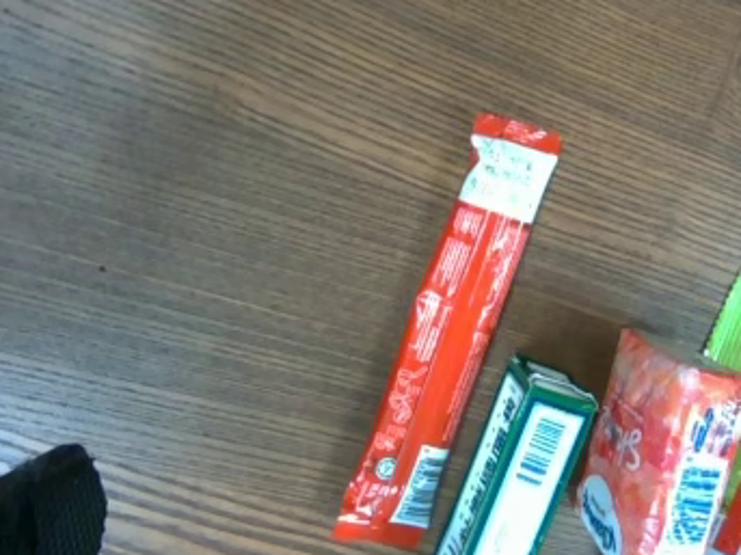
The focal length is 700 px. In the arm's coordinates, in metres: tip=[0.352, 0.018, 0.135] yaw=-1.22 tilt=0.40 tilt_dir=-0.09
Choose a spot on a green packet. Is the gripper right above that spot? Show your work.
Green packet: pixel (534, 435)
Going straight down, the gripper lands at: (373, 291)
Offset right in the image ≈ 0.048 m
Offset up in the image ≈ -0.042 m
Image right, in the arm's axes = (cos(yaw), sin(yaw)) = (cos(-1.22), sin(-1.22)) = (0.344, -0.939)
Image up, in the arm's axes = (-sin(yaw), cos(yaw)) = (0.939, 0.344)
Move = offset right × image right + offset up × image up = 0.048 × (0.344, -0.939) + (-0.042) × (0.939, 0.344) = (-0.023, -0.060) m
Target = tip + move = (0.352, 0.018) + (-0.023, -0.060) = (0.329, -0.042) m
Distance to move = √((-0.023)² + (-0.060)²) = 0.064 m
Lined up (within 0.02 m)? 0.064 ≥ 0.02, so no
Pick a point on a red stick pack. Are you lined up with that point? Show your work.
Red stick pack: pixel (454, 318)
Going straight down, the gripper lands at: (373, 291)
Offset right in the image ≈ 0.027 m
Offset up in the image ≈ -0.009 m
Image right, in the arm's axes = (cos(yaw), sin(yaw)) = (cos(-1.22), sin(-1.22)) = (0.344, -0.939)
Image up, in the arm's axes = (-sin(yaw), cos(yaw)) = (0.939, 0.344)
Move = offset right × image right + offset up × image up = 0.027 × (0.344, -0.939) + (-0.009) × (0.939, 0.344) = (0.001, -0.028) m
Target = tip + move = (0.352, 0.018) + (0.001, -0.028) = (0.353, -0.010) m
Distance to move = √(0.001² + (-0.028)²) = 0.028 m
Lined up (within 0.02 m)? 0.028 ≥ 0.02, so no
